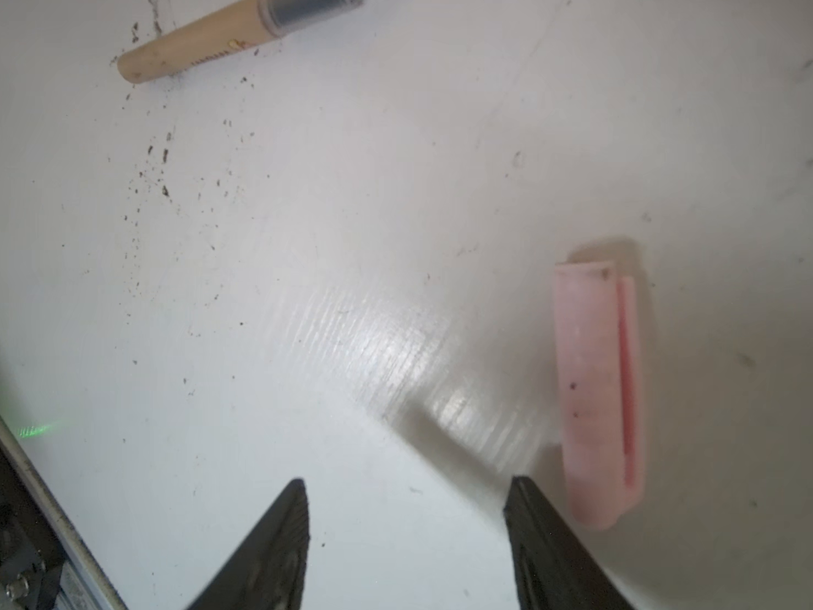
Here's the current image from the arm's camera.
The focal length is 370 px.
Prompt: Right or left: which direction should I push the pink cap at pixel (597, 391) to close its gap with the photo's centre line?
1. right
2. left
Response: 2

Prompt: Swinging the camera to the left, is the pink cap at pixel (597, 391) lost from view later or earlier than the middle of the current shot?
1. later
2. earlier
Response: 2

